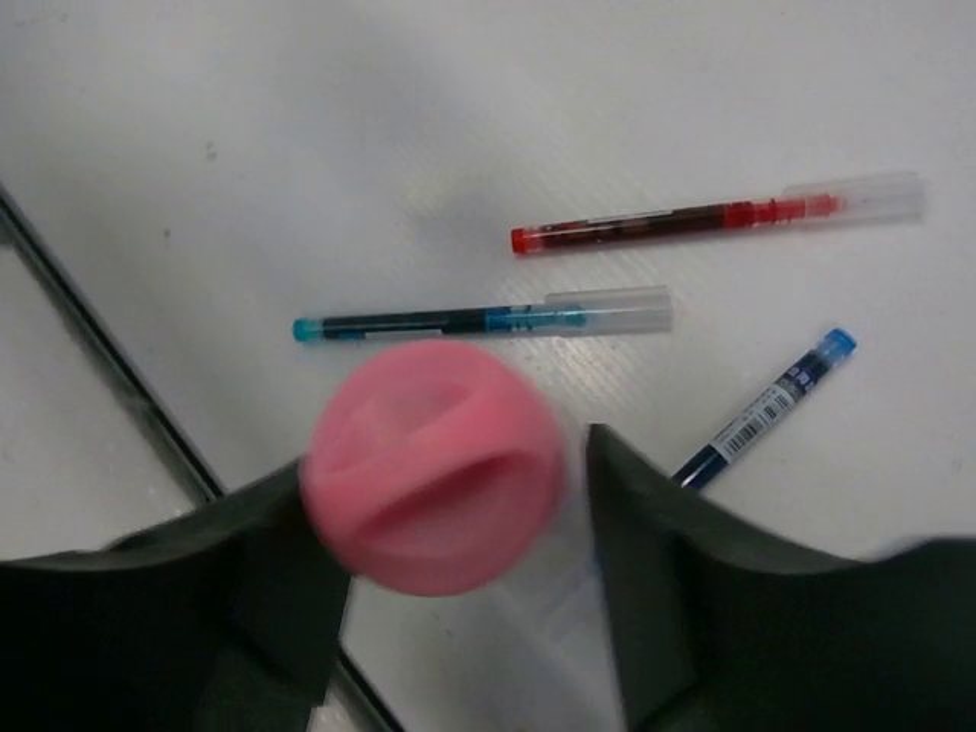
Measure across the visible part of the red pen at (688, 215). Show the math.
Actual span ≈ 14.3 cm
Endpoints: (512, 232), (923, 193)
Apparent span = √((923 − 512)² + (232 − 193)²) = 413 px
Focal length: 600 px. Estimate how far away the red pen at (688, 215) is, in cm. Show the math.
Depth = focal length × actual span / apparent span = 600 × 14.3 / 413 = 20.8 cm
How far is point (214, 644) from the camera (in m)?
0.068
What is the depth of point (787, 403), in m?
0.195
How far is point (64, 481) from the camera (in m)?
0.239
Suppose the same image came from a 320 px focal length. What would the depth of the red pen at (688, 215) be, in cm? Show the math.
Depth = focal length × actual span / apparent span = 320 × 14.3 / 413 = 11.1 cm
